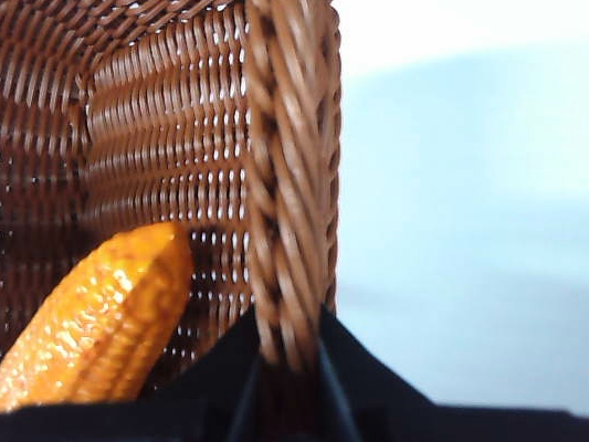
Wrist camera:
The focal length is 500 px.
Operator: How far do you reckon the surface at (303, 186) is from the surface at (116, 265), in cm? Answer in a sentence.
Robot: I get 9.7 centimetres.
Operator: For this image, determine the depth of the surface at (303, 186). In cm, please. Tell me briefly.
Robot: 10.1 centimetres or so.
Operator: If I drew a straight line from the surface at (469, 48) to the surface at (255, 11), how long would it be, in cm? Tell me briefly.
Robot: Just about 28.8 centimetres.
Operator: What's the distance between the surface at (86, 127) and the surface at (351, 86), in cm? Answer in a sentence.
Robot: I get 21.2 centimetres.
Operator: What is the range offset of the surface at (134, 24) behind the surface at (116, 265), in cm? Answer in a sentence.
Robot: My estimate is 5.2 centimetres.
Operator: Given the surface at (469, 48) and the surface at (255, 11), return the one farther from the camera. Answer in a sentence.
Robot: The surface at (469, 48) is the farther one.
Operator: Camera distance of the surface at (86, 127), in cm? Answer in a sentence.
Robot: I'd say 25.0 centimetres.
